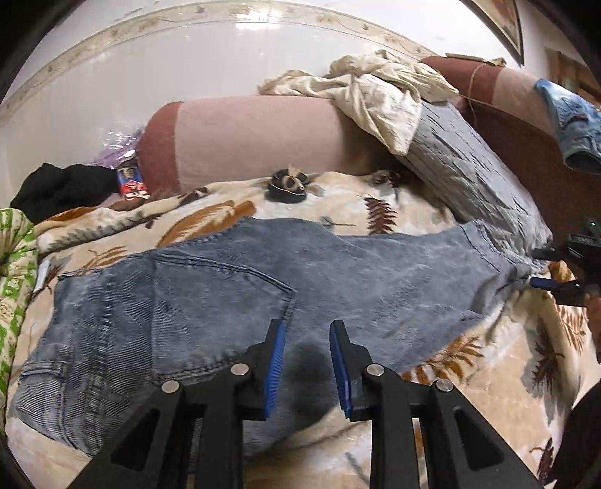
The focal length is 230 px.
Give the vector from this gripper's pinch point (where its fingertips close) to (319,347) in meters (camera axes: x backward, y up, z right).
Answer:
(-0.033, -0.027, 0.013)

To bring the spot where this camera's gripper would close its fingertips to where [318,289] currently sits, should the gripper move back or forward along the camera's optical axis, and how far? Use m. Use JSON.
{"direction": "forward", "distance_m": 0.077}

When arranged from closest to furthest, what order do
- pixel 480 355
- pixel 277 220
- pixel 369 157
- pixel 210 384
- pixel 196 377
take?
pixel 210 384, pixel 196 377, pixel 480 355, pixel 277 220, pixel 369 157

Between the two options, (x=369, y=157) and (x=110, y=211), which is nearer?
(x=110, y=211)

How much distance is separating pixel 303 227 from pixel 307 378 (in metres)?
0.166

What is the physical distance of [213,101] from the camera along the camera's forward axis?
425mm

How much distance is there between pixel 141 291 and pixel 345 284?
18.6 centimetres

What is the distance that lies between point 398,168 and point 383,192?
0.428ft

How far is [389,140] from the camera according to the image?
40.3 centimetres

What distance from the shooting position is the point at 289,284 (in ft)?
0.685

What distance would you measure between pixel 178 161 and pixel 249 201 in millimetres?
204

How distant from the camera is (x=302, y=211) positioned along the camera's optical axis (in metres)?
0.366

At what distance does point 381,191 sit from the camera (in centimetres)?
47.2

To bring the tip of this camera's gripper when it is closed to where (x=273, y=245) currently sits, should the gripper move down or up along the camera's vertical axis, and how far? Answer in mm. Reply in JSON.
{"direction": "up", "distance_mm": 54}

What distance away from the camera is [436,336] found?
178 millimetres

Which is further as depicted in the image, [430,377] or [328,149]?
[328,149]

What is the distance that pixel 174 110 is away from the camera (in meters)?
0.390

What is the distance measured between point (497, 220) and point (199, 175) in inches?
24.44

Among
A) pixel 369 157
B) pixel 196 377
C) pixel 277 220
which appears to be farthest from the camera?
pixel 369 157

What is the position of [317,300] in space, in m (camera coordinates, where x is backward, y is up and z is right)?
(-0.199, -0.032, 0.013)

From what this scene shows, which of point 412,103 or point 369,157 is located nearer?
point 412,103

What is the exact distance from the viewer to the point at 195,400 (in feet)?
0.203

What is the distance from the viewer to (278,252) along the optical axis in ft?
0.769

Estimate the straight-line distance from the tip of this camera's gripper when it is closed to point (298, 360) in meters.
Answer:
0.041

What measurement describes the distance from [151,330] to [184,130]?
43.5 cm

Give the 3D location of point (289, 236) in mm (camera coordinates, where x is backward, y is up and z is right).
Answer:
(-248, 30, -15)

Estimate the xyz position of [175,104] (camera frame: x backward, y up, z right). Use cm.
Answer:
(-41.7, 40.9, -32.6)
